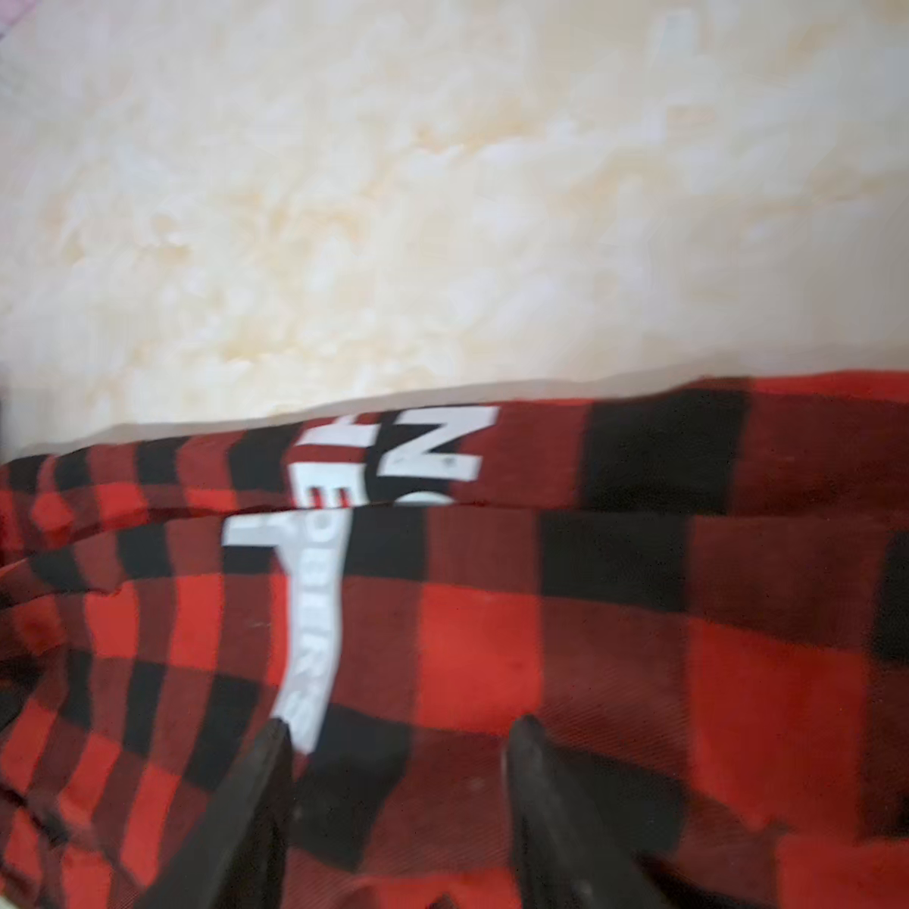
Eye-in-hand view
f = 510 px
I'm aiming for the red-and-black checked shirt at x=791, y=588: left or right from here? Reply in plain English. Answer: I'd say right.
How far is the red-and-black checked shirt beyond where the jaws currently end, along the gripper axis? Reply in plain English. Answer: 0.9 inches more.
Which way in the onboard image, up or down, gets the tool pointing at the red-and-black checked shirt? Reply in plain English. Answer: Direction: up.
